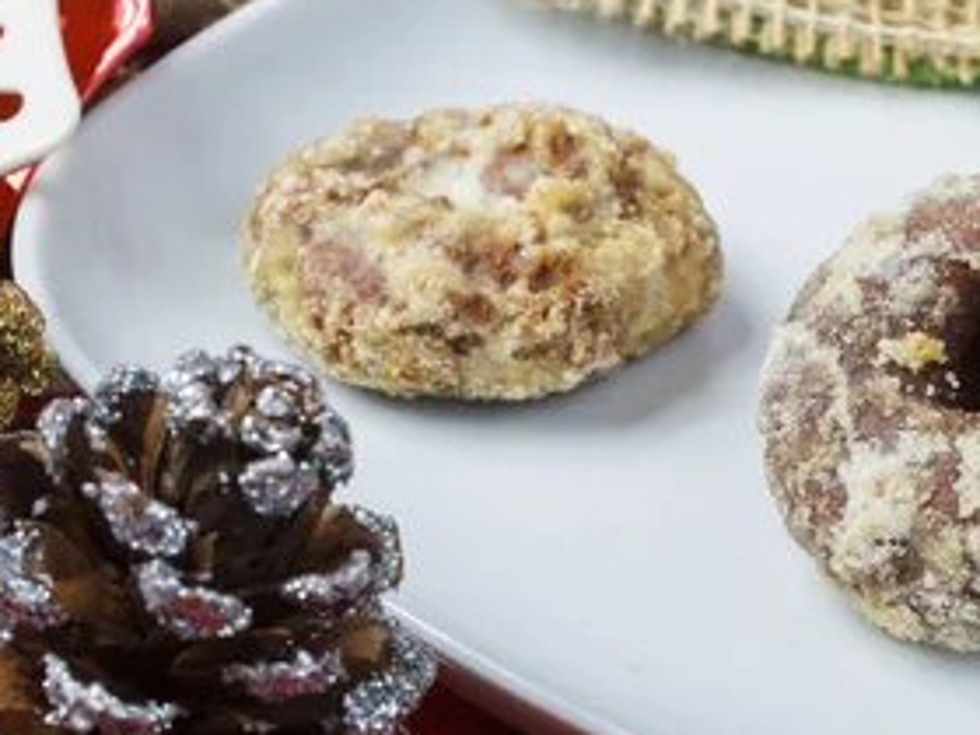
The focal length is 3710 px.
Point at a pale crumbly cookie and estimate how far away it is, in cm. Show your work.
Location: (481, 250)
Edge pixels: (246, 253), (715, 246)
Span in pixels = sqrt((715 - 246)^2 + (253 - 246)^2) = 469 px
Physical span: about 5.0 cm
Depth = focal length * physical span / span in pixels = 3710 * 5.0 / 469 = 39.6 cm
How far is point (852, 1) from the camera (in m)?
0.449
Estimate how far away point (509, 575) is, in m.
0.375
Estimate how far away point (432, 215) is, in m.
0.396
